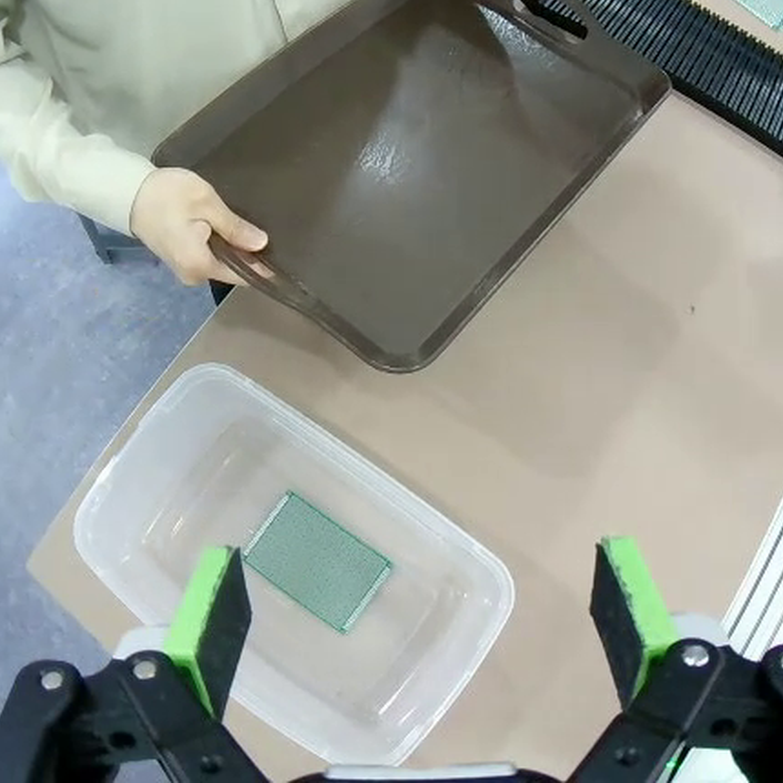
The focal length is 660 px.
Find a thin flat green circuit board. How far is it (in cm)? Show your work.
Position in the image: (319, 563)
Edge pixels: (265, 523), (368, 600)
Apparent span = sqrt((368 - 265)^2 + (600 - 523)^2) = 129 px
Actual span ≈ 11.7 cm
Depth = focal length * actual span / apparent span = 660 * 11.7 / 129 = 59.9 cm
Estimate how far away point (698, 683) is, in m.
0.086
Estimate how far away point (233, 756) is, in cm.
7.6
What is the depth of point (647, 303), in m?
0.664
